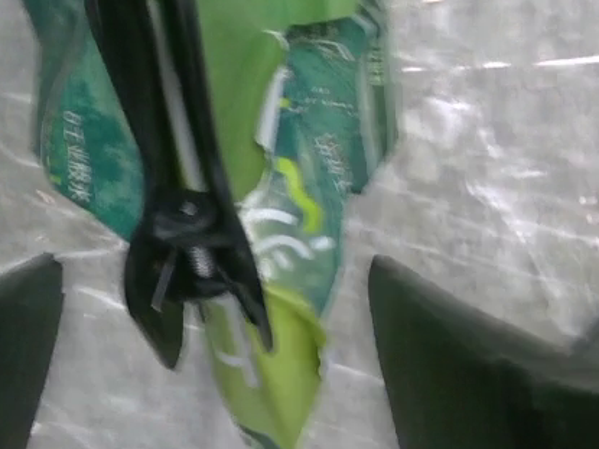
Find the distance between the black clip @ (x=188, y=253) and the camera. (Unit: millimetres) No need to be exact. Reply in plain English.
About 90 millimeters.
